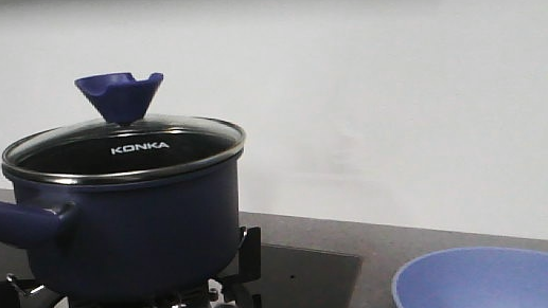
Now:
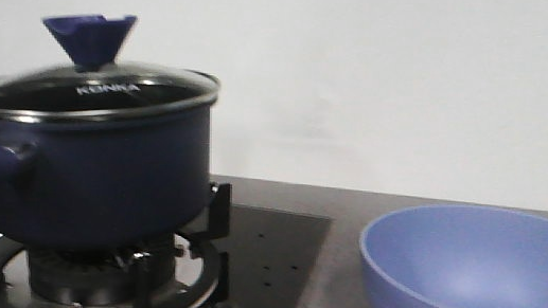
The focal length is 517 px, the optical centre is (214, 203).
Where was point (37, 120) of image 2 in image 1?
[75, 181]
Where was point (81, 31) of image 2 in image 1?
[111, 92]
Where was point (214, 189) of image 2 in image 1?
[243, 234]
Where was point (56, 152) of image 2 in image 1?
[94, 211]
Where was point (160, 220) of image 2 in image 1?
[193, 271]
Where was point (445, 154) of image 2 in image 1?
[476, 186]
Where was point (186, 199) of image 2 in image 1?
[218, 248]
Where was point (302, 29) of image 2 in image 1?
[325, 69]
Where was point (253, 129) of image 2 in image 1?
[280, 167]
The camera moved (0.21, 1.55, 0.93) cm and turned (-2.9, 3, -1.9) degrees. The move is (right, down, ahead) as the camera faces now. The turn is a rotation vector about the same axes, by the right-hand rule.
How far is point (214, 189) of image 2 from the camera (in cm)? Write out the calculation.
In image 1: (243, 234)
Lens distortion: small
With the camera's turn undone = (243, 234) rotated by (2.9, -3, 1.9) degrees = (215, 208)
Shift in y = 208 - 189 = 19 px
Pixels from centre = 208 - 203 = 5 px
Depth = (focal length * move down - pixels from centre * move ahead) / shift = (517 * 1.55 - 5 * 0.93) / 19 = (801.35 - 4.65) / 19 = 796.7 / 19 = 41.9 cm
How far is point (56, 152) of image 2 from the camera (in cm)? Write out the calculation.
In image 1: (94, 211)
Lens distortion: small
With the camera's turn undone = (94, 211) rotated by (2.9, -3, 1.9) degrees = (65, 180)
Shift in y = 180 - 152 = 28 px
Pixels from centre = 180 - 203 = -23 px
Depth = (focal length * move down - pixels from centre * move ahead) / shift = (517 * 1.55 - (-23) * 0.93) / 28 = (801.35 - (-21.39)) / 28 = 822.74 / 28 = 29.4 cm
